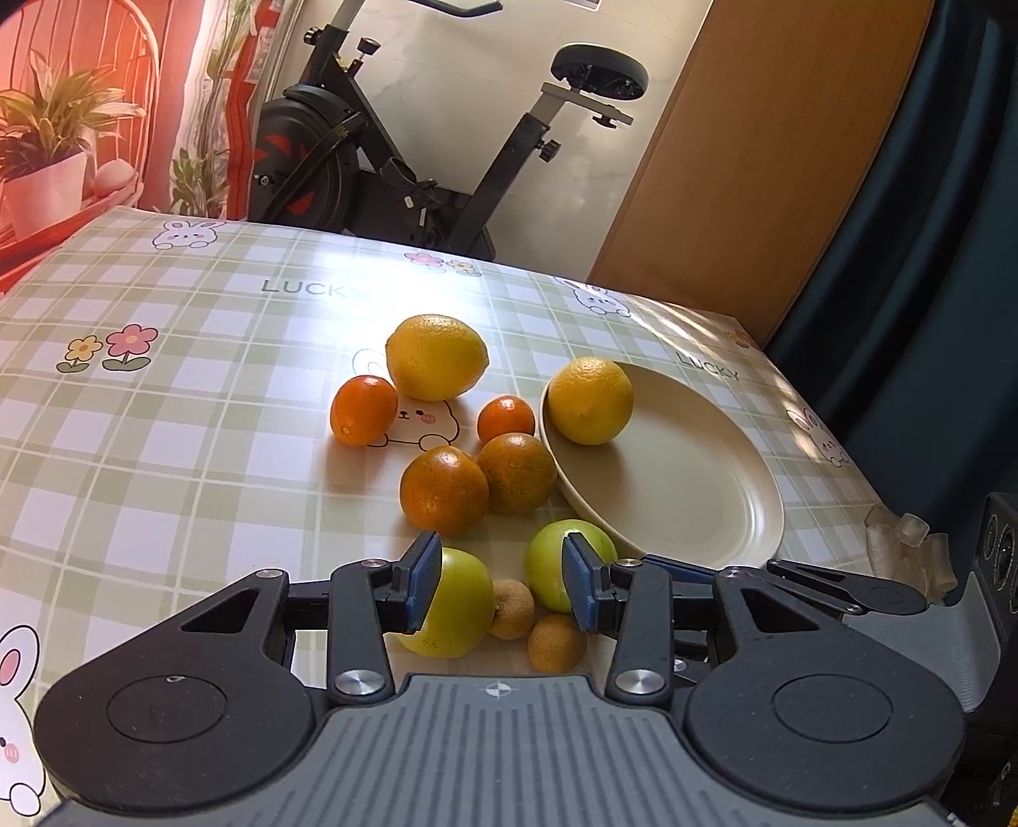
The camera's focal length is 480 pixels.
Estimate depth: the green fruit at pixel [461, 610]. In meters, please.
around 0.171 meters
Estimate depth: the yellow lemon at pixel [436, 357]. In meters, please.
around 0.271 meters
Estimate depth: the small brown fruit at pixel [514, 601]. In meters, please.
around 0.194 meters
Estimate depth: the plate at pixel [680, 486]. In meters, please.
around 0.313 meters
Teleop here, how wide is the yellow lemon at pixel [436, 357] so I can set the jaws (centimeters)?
around 6.2 centimeters
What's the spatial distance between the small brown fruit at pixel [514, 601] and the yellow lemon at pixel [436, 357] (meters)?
around 0.145 meters
